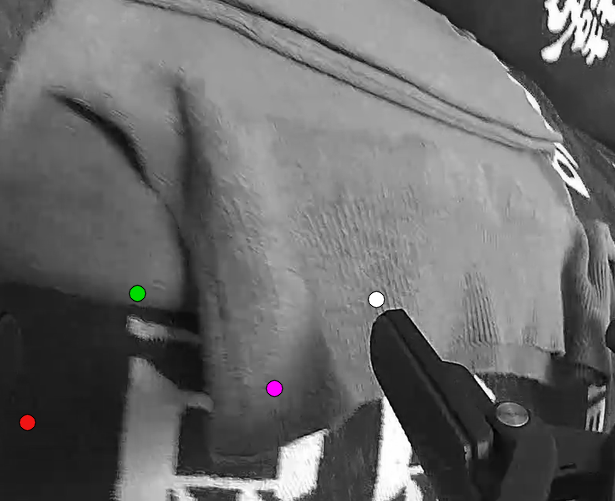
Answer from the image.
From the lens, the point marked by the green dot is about 14.1 centimetres away.
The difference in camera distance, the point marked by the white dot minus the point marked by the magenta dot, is 5.1 centimetres.
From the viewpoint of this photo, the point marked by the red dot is 12.0 centimetres away.
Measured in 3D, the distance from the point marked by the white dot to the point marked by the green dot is 8.5 centimetres.
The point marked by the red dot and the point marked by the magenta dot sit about 7.5 centimetres from each other.
